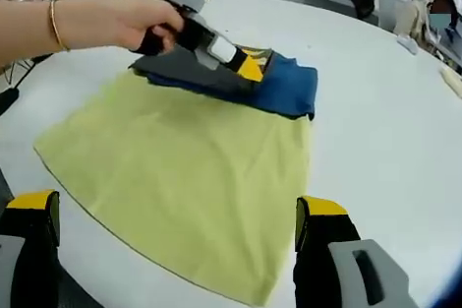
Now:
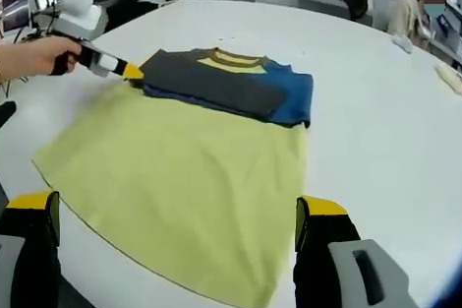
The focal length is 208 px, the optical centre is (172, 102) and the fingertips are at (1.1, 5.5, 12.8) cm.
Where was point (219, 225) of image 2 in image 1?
[221, 215]
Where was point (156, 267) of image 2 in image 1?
[158, 257]
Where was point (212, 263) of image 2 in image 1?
[213, 253]
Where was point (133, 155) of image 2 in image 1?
[136, 143]
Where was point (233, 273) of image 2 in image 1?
[233, 264]
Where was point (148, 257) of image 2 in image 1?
[150, 247]
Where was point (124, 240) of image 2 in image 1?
[126, 229]
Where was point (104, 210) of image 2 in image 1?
[106, 196]
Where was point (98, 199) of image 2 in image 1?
[100, 186]
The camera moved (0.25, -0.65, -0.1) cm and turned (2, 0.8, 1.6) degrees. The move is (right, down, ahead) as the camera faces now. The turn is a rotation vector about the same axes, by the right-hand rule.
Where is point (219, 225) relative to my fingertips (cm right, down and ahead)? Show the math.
Match in image 1: (221, 215)
Lens distortion: too large to triangulate
Depth by eye ≈ 17.6 cm
Right of the camera ≈ 4.6 cm
Down from the camera ≈ 12.2 cm
From the fingertips = (right, down, depth) − fingertips = (4.6, 12.2, 17.6) − (1.1, 5.5, 12.8) = (3.5, 6.7, 4.8) cm
Between the fingers? no
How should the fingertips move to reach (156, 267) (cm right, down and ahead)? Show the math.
Match in image 1: (158, 257)
Lens distortion: too large to triangulate
Depth by eye ≈ 14.9 cm
Right of the camera ≈ -1.5 cm
Down from the camera ≈ 15.4 cm
From the fingertips = (right, down, depth) − fingertips = (-1.5, 15.4, 14.9) − (1.1, 5.5, 12.8) = (-2.6, 9.9, 2.1) cm
Between the fingers? no
